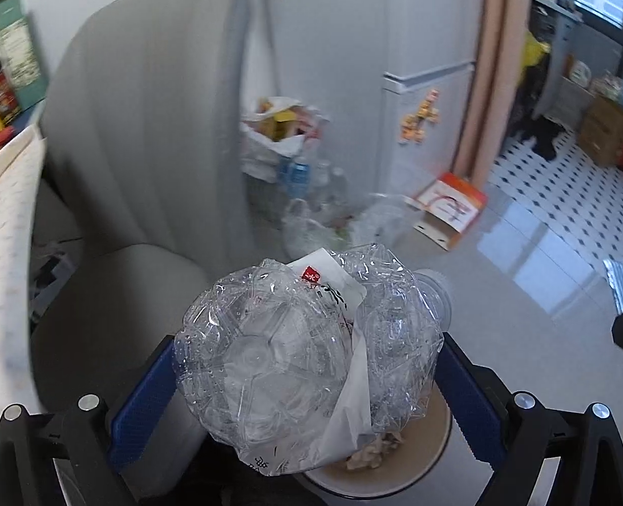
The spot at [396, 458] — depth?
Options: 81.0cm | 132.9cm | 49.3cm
49.3cm
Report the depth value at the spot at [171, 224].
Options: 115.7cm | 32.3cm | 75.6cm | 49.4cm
49.4cm
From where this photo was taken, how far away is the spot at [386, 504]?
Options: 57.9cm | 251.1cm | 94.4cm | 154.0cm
57.9cm
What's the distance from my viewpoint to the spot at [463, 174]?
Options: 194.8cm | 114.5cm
114.5cm
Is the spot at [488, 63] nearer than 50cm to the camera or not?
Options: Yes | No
No
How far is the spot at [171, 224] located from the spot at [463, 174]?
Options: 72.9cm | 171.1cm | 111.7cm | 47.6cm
111.7cm
